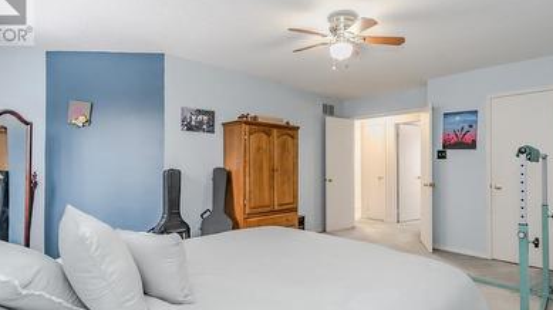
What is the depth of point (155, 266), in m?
1.277
